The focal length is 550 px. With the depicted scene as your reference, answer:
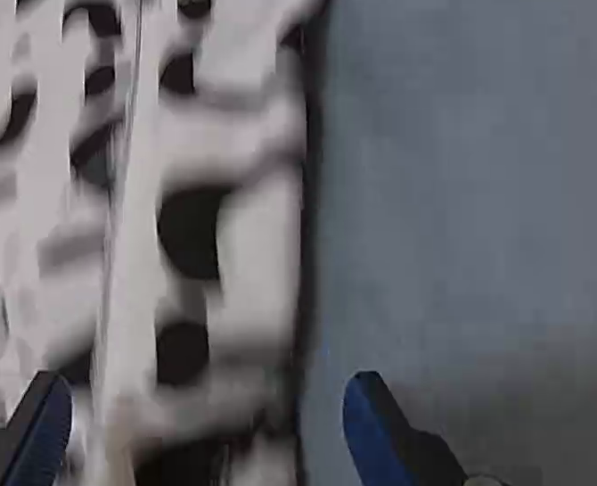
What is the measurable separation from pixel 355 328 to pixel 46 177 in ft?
0.42

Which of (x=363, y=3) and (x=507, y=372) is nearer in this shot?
(x=507, y=372)

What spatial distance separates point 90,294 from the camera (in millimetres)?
160

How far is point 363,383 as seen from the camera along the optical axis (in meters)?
0.11

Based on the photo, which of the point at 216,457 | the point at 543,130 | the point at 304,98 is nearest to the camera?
the point at 216,457

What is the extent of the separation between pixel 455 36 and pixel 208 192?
103 mm

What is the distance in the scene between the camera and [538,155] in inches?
6.02

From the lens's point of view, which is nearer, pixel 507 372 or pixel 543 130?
pixel 507 372

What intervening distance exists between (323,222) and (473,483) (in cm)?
9.4

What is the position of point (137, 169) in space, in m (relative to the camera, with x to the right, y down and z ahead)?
(-0.053, -0.024, 0.174)

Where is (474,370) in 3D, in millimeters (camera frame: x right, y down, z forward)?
(45, 32, 132)

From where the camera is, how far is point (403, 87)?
0.17m

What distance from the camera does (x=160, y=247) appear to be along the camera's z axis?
15.6cm

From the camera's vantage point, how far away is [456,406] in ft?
0.42

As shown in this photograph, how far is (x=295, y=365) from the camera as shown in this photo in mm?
138

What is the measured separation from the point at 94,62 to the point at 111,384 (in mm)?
139

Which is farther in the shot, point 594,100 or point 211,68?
point 211,68

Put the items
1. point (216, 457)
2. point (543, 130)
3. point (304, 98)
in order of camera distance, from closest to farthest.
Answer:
point (216, 457) → point (543, 130) → point (304, 98)

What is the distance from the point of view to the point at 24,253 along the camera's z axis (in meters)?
0.18

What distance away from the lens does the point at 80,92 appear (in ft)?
0.67

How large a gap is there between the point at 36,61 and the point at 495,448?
0.24m

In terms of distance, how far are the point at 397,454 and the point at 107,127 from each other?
0.514 feet

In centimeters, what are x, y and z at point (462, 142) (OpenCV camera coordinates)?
(5.1, -3.0, 16.0)
